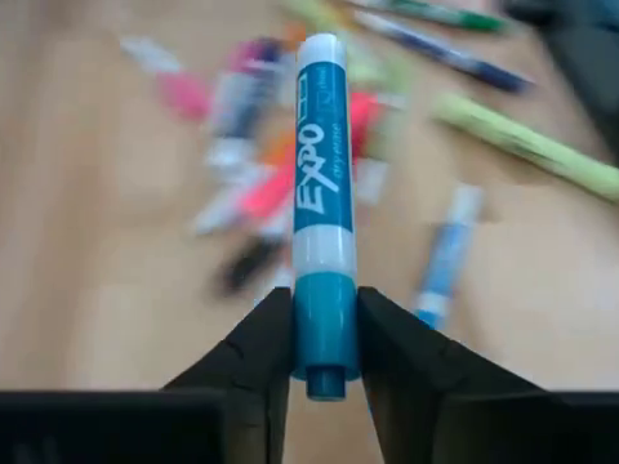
**At what distance from the camera does point 133,281 appear in millimeters?**
roughly 199 millimeters

**Verify: point 75,35 has smaller depth from the camera than point 568,40.**
yep

**Which is at a greater distance from the camera, point 600,52 or point 301,255?**
point 600,52

**For this image, determine the depth of point 56,117. Answer in millimeters.**
roughly 246 millimeters

**Say the depth of point 397,289. Answer in millimeters.**
roughly 215 millimeters

**Can you estimate how far point 568,40 is from point 75,35 in millimeters?**
roughly 382 millimeters

